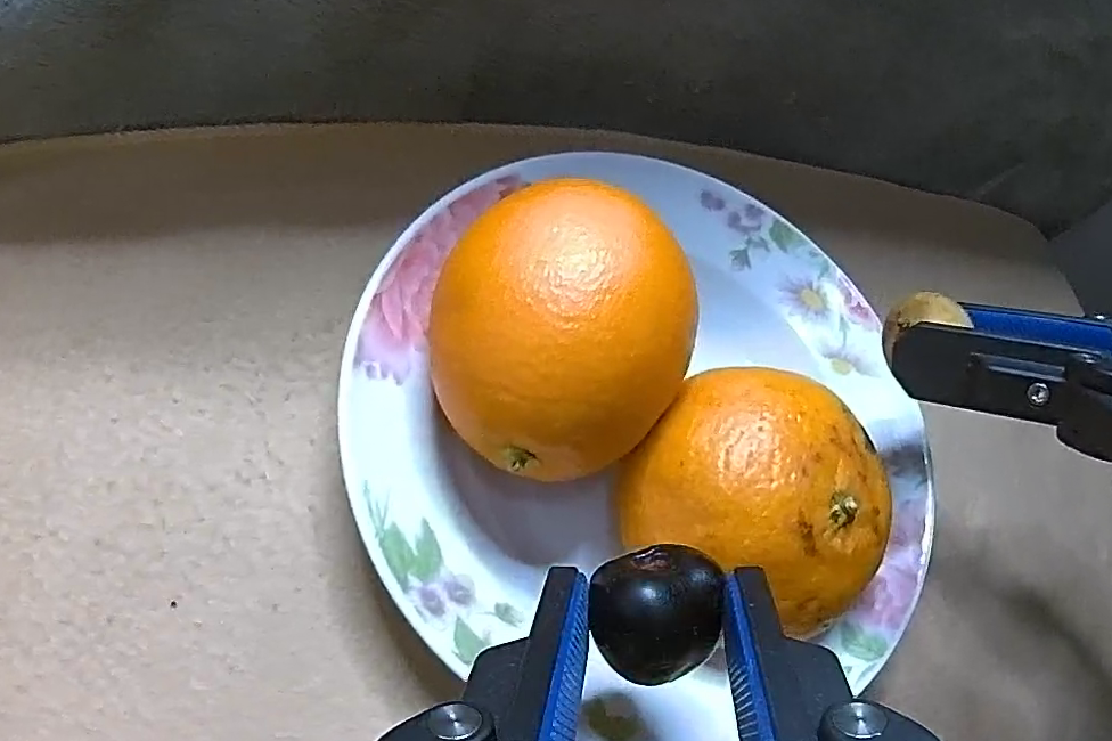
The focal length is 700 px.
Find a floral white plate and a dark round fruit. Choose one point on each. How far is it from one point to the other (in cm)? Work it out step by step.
Floral white plate: at (381, 438), depth: about 15.4 cm
Dark round fruit: at (656, 620), depth: about 10.9 cm
Offset across the image: about 6.9 cm
Depth offset = 15.4 - 10.9 = 4.5 cm
Total distance = sqrt(offset across the image^2 + depth offset^2) = sqrt(6.9^2 + 4.5^2) = 8.2 cm
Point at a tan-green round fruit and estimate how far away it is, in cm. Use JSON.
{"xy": [922, 315], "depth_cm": 16.7}
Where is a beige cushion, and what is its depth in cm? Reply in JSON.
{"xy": [101, 449], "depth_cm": 14.0}
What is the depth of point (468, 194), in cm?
18.4
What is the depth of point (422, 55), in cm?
17.0
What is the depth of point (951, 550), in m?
0.25
